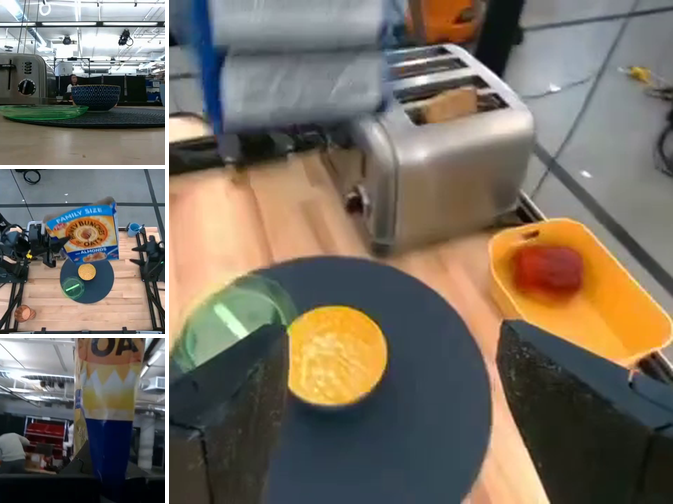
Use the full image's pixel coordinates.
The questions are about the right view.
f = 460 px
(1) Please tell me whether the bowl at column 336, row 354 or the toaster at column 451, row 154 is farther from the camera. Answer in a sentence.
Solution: Between the bowl at column 336, row 354 and the toaster at column 451, row 154, the one lying at greater depth is the toaster.
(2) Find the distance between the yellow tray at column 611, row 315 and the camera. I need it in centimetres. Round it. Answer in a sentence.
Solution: The camera sees the yellow tray at column 611, row 315 at a depth of 61 centimetres.
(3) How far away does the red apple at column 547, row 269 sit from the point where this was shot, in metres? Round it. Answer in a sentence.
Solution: Seen from the camera, the red apple at column 547, row 269 lies at a depth of 0.60 metres.
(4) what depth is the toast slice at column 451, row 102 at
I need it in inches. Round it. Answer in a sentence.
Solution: The distance between the lens and the toast slice at column 451, row 102 is 24 inches.
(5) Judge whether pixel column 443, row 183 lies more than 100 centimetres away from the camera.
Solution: no
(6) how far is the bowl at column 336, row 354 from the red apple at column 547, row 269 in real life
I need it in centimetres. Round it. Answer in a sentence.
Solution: The distance from the red apple at column 547, row 269 to the bowl at column 336, row 354 is 29 centimetres.
